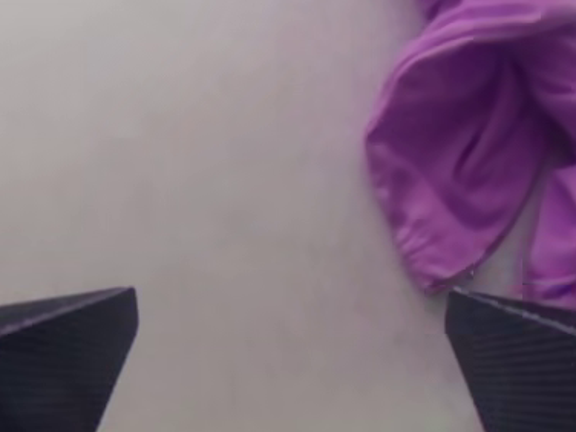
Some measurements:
The distance between the camera and the spot at pixel (173, 327) comes out to 20.6 cm.
Between the spot at pixel (314, 342) and the spot at pixel (308, 88), the distance is 10.7 cm.
Of the spot at pixel (543, 391) and the spot at pixel (314, 342), the more remote from the camera is the spot at pixel (314, 342).
